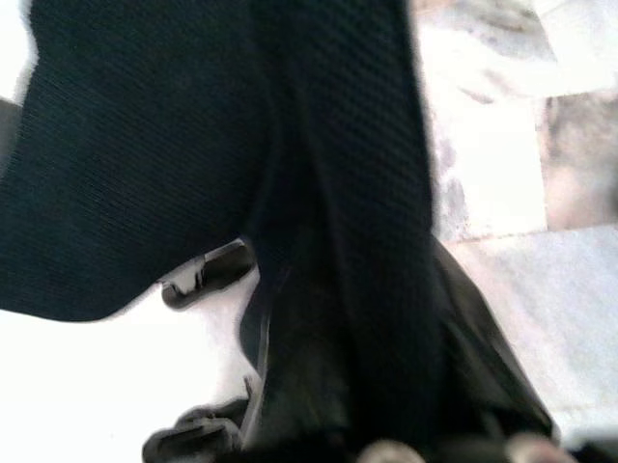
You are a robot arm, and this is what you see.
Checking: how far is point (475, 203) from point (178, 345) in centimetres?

62.9 centimetres

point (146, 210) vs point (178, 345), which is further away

point (178, 345)

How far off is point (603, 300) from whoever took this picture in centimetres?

71.2 centimetres

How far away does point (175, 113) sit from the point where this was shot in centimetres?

7.5 centimetres

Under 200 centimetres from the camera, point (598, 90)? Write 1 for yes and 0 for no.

1

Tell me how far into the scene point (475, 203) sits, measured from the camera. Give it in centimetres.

78.0 centimetres

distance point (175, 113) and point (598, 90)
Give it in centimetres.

104.6 centimetres

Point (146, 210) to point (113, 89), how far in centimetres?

2.5 centimetres

